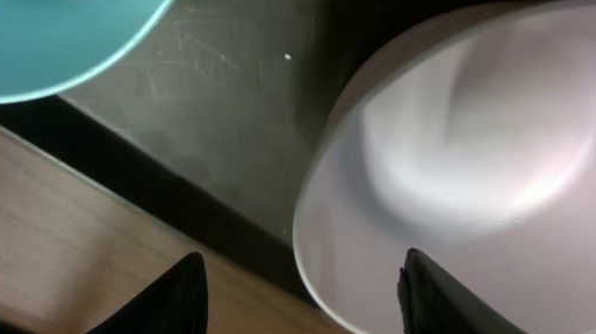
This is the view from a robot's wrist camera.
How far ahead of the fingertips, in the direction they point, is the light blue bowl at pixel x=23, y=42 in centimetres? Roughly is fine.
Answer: 3 cm
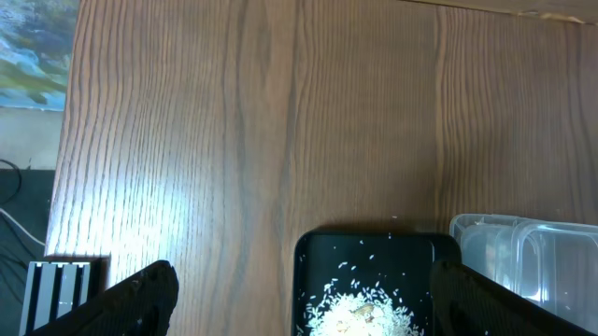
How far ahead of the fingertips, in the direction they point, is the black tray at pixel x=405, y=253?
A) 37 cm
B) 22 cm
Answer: B
